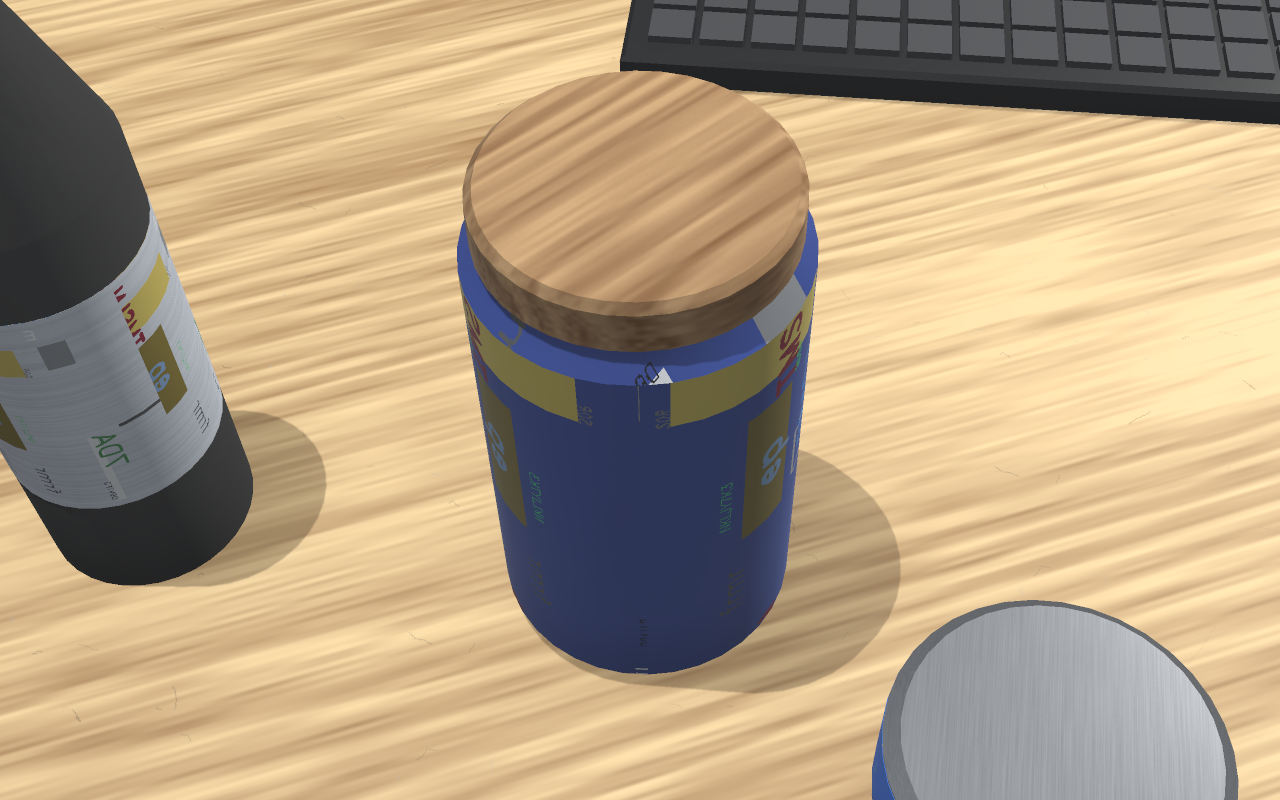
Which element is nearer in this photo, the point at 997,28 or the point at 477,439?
the point at 477,439

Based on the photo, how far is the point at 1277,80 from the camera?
54.6 centimetres

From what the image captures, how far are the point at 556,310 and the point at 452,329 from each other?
0.198m

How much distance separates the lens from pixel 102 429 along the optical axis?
386 mm

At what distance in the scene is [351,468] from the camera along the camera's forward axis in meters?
0.466

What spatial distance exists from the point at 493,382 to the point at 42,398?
117 millimetres

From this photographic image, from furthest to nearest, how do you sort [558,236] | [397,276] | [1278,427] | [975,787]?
[397,276]
[1278,427]
[975,787]
[558,236]

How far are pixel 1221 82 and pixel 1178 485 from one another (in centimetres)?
17.2

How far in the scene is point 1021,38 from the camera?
21.97 inches

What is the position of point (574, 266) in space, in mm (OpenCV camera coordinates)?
(-13, -27, 309)

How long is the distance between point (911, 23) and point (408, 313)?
0.217m

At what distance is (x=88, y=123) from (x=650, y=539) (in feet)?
0.522

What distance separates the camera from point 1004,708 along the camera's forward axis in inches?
14.74

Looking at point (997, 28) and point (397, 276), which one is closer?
point (397, 276)

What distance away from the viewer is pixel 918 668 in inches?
15.02

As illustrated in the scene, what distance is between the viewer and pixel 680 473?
34.2cm

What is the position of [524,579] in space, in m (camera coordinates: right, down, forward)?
(-0.031, 0.048, 0.407)

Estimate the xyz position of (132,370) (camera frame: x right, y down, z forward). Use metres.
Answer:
(-0.126, -0.007, 0.379)

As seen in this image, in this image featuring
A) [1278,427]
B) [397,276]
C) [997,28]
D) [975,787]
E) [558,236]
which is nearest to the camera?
[558,236]

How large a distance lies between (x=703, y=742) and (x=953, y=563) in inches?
3.62

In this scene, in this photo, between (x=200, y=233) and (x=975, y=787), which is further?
(x=200, y=233)

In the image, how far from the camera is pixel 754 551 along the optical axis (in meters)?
0.387

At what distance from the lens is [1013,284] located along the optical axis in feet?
1.663
